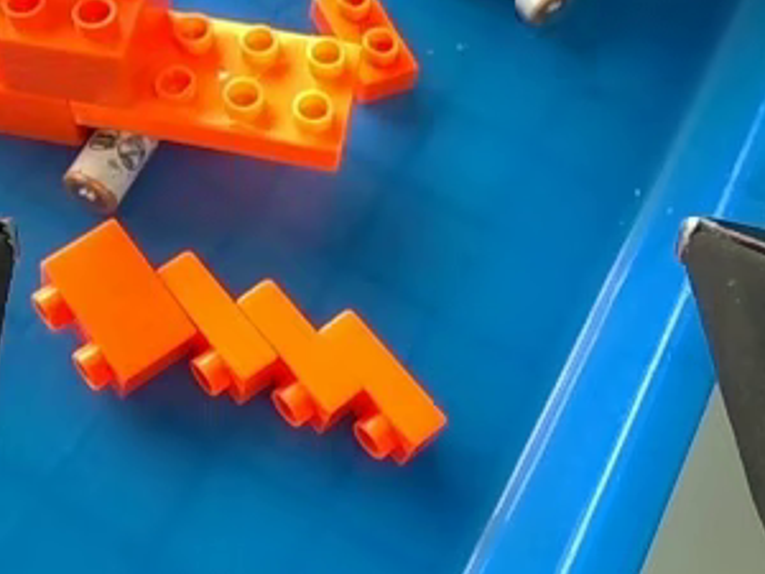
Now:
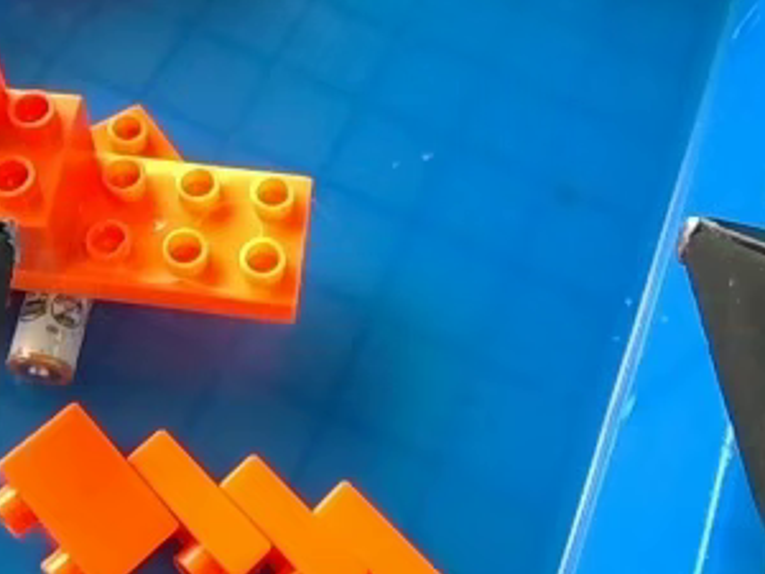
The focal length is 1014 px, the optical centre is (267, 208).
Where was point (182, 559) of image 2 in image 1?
[197, 362]
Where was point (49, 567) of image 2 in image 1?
[80, 357]
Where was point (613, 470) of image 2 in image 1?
[600, 333]
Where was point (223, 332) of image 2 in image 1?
[255, 183]
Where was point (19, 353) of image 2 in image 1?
[77, 173]
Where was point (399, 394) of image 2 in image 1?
[410, 251]
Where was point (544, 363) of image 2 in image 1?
[550, 239]
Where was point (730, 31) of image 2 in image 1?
out of view
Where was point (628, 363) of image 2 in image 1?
[629, 246]
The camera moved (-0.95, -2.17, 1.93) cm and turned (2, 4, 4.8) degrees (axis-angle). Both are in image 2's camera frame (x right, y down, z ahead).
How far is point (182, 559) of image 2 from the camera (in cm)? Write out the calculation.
In image 1: (197, 362)
Lens distortion: small
Without the rotation = (197, 362) rotated by (-2, -4, -4.8) degrees = (140, 408)
Parallax in y = 408 - 559 = -151 px
Pixels from centre = 408 - 208 = 200 px
Depth = (focal length * move down - pixels from centre * move ahead) / parallax = (1014 * (-2.17) - 200 * 1.93) / (-151) = (-2200.38 - 386) / (-151) = -2586.38 / (-151) = 17.1 cm
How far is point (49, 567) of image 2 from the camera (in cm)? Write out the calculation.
In image 1: (80, 357)
Lens distortion: small
Without the rotation = (80, 357) rotated by (-2, -4, -4.8) degrees = (19, 414)
Parallax in y = 414 - 567 = -153 px
Pixels from centre = 414 - 208 = 206 px
Depth = (focal length * move down - pixels from centre * move ahead) / parallax = (1014 * (-2.17) - 206 * 1.93) / (-153) = (-2200.38 - 397.58) / (-153) = -2597.96 / (-153) = 17.0 cm
